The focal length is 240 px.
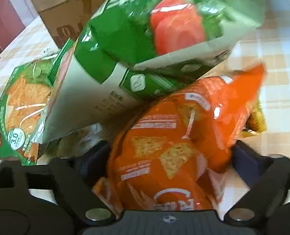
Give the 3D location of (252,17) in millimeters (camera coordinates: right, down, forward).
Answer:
(48, -44, 95)

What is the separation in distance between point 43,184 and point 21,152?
0.123 meters

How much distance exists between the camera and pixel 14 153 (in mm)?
193

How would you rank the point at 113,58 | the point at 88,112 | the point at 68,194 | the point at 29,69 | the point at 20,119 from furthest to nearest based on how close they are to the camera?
the point at 29,69, the point at 20,119, the point at 88,112, the point at 113,58, the point at 68,194

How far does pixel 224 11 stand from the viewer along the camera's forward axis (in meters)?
0.100

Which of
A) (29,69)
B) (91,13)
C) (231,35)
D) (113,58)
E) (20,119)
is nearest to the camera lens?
(231,35)

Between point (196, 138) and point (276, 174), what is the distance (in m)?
0.044

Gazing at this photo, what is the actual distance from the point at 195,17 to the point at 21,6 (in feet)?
2.368

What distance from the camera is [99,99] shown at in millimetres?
144

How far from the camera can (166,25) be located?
0.113 metres

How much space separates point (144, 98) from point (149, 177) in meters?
0.056

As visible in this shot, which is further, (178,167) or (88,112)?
(88,112)

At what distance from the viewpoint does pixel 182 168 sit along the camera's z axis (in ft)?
0.336

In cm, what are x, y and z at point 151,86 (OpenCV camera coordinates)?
(0.4, -1.8, 13.6)

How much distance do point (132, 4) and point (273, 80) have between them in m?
0.160

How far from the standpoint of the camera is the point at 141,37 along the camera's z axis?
0.394 ft

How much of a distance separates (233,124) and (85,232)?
3.62 inches

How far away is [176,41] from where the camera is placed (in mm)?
113

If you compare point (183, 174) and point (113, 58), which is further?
point (113, 58)

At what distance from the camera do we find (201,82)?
0.127 meters

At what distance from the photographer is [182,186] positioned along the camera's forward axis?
0.098 metres

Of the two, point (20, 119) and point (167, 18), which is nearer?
point (167, 18)

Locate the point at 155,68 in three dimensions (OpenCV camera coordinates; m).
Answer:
(0.005, -0.026, 0.128)
